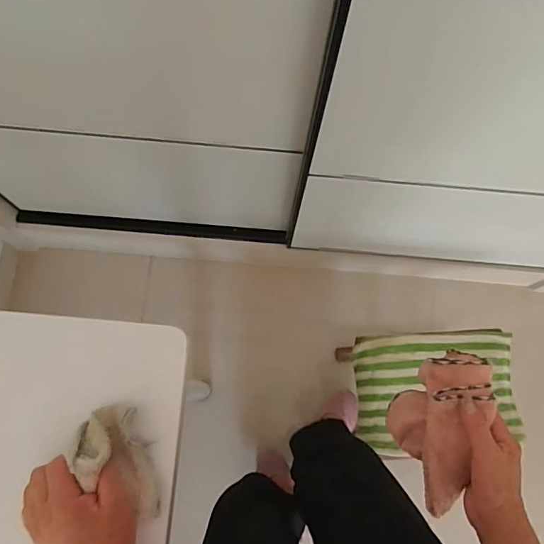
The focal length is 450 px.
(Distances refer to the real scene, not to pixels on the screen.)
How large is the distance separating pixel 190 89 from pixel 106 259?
54.8 cm

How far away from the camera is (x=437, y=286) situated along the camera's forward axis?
1273 millimetres

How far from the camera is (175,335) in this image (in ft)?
1.542

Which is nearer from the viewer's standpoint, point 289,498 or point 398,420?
point 398,420

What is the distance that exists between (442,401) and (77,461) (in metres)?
0.354

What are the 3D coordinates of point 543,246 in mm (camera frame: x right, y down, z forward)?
(673, -60, 1125)

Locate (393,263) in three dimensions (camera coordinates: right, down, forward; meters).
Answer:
(0.350, -0.021, 1.295)

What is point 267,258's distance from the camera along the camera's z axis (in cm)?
128.3

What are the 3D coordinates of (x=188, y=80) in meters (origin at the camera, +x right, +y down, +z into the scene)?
(-0.170, -0.384, 0.950)

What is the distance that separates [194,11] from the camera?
0.892 m

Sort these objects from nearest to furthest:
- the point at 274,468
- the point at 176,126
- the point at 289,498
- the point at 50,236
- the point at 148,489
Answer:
the point at 148,489 → the point at 289,498 → the point at 176,126 → the point at 274,468 → the point at 50,236

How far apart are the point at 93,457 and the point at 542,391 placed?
167.9 cm

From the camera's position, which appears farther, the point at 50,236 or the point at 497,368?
the point at 50,236

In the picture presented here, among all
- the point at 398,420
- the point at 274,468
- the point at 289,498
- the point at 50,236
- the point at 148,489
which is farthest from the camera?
the point at 50,236

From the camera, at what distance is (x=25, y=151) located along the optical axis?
1059mm

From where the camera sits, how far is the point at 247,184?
1.074 meters

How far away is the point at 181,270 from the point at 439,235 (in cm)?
71.2

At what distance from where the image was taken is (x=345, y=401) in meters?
1.133

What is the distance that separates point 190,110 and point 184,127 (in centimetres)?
3.8

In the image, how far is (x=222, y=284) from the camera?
1302mm

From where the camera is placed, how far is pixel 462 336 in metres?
0.967

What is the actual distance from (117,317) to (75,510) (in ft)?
3.063

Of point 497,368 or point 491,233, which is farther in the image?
point 491,233
